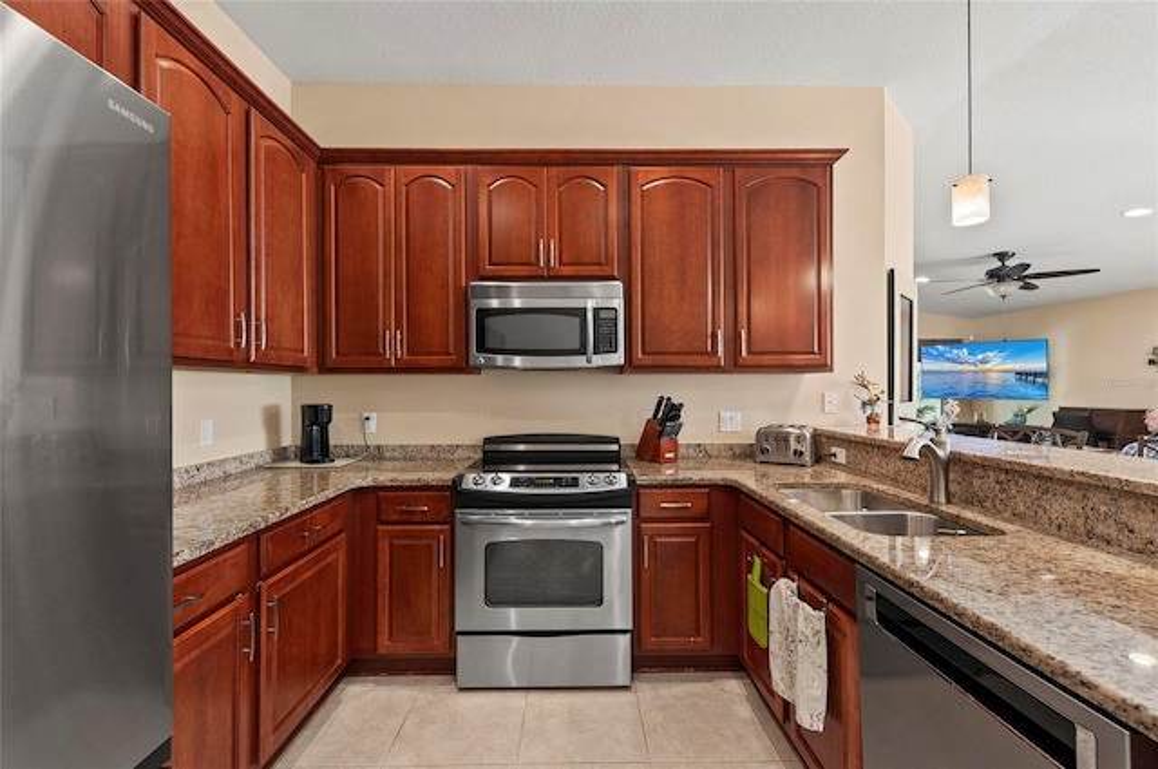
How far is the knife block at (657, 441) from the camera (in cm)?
282.0
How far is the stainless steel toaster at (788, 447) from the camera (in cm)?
278.5
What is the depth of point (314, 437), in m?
2.759
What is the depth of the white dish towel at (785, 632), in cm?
182.9
